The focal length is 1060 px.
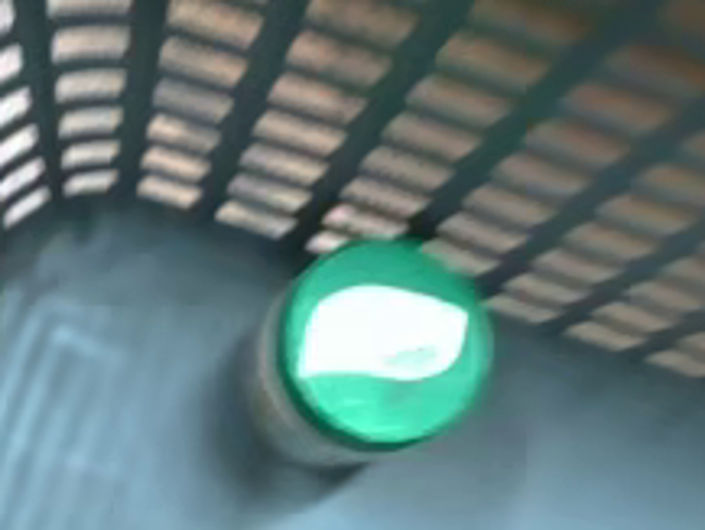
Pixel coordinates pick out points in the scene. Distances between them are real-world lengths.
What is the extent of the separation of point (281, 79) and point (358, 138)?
0.034 m

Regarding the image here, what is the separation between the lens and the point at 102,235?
0.397 metres

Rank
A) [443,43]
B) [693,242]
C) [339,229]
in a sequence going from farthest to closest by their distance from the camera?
[339,229] → [693,242] → [443,43]

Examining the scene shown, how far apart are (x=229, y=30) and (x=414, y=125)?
2.38 inches

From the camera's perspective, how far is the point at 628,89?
270 millimetres

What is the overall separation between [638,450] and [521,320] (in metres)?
0.077

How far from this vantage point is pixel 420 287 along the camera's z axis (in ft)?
1.089

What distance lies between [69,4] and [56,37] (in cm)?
1.7

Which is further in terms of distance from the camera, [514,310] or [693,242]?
[514,310]

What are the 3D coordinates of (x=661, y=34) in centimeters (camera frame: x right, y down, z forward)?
(7.2, -5.4, 24.8)

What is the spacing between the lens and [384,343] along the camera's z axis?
0.324m

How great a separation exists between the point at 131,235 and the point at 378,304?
0.120m

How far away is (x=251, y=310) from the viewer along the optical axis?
40.6 cm

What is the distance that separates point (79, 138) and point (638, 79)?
0.180 meters

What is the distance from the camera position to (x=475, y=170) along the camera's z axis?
32.1cm

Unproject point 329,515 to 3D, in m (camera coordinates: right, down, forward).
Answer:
(-0.009, 0.093, 0.392)

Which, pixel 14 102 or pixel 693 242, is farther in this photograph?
pixel 693 242

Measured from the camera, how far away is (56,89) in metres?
0.312

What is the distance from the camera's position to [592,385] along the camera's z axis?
43.2 cm

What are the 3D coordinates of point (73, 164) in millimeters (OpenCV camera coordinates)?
(-96, -35, 360)

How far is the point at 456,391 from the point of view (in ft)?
1.066

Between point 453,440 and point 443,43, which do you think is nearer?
point 443,43

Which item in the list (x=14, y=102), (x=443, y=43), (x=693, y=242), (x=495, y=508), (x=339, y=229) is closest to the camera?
(x=443, y=43)
